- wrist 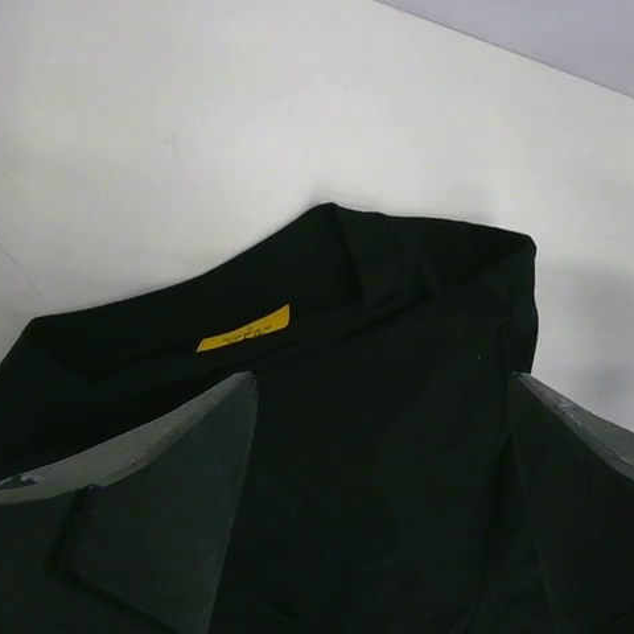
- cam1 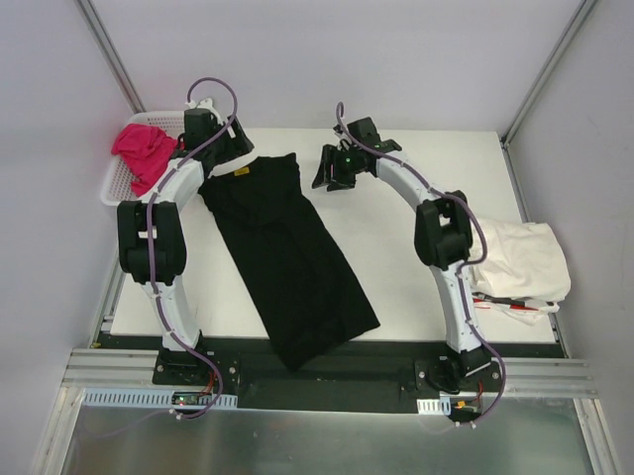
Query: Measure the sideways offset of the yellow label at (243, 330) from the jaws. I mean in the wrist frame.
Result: 2.7 inches left
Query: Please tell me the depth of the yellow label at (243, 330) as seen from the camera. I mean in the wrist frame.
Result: around 10.1 inches
